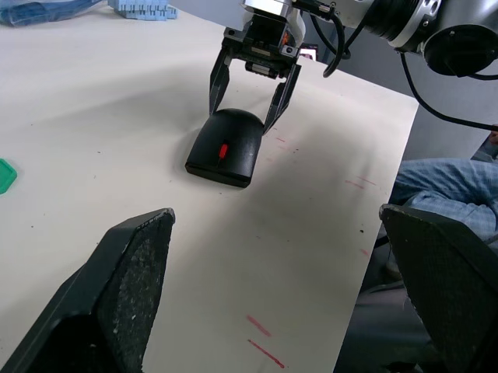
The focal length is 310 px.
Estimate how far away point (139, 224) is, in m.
0.08
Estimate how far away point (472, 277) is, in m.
0.06
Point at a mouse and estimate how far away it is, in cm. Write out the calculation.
Location: (226, 149)
Edges: (198, 136), (257, 153)
Span in the image = √((257 − 198)² + (153 − 136)²) = 61 px
Physical span ≈ 5.7 cm
Depth = focal length × physical span / span in the image = 310 × 5.7 / 61 = 29.0 cm
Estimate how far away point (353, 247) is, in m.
0.24
